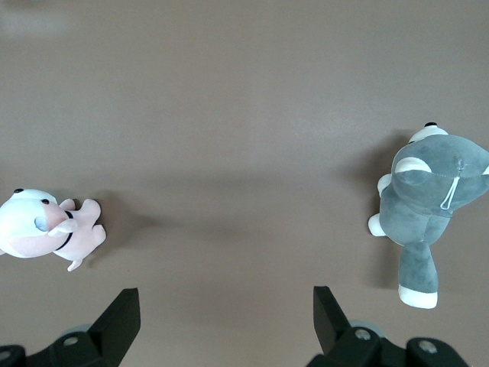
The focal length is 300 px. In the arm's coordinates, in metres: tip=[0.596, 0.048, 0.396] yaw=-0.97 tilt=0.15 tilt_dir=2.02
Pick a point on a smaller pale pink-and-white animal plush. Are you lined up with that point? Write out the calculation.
Smaller pale pink-and-white animal plush: pixel (38, 227)
Going straight down, the gripper lands at: (271, 196)
Error right in the image ≈ -0.351 m
Error up in the image ≈ -0.029 m
Image right, in the arm's axes = (cos(yaw), sin(yaw)) = (cos(-0.97), sin(-0.97)) = (0.565, -0.825)
Image up, in the arm's axes = (-sin(yaw), cos(yaw)) = (0.825, 0.565)
Move = error right · image right + error up · image up = -0.351 · (0.565, -0.825) + (-0.029) · (0.825, 0.565) = (-0.222, 0.273) m
Goal = tip + move = (0.596, 0.048) + (-0.222, 0.273) = (0.374, 0.321) m
Distance to move = √((-0.222)² + 0.273²) = 0.352 m
Lined up (within 0.02 m)? 0.352 ≥ 0.02, so no
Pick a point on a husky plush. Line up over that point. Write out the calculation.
Husky plush: pixel (438, 173)
Going straight down, the gripper lands at: (271, 196)
Error right in the image ≈ 0.221 m
Error up in the image ≈ 0.051 m
Image right, in the arm's axes = (cos(yaw), sin(yaw)) = (cos(-0.97), sin(-0.97)) = (0.565, -0.825)
Image up, in the arm's axes = (-sin(yaw), cos(yaw)) = (0.825, 0.565)
Move = error right · image right + error up · image up = 0.221 · (0.565, -0.825) + 0.051 · (0.825, 0.565) = (0.167, -0.154) m
Goal = tip + move = (0.596, 0.048) + (0.167, -0.154) = (0.763, -0.106) m
Distance to move = √(0.167² + (-0.154)²) = 0.227 m
Lined up before moving (within 0.02 m)? 0.227 ≥ 0.02, so no
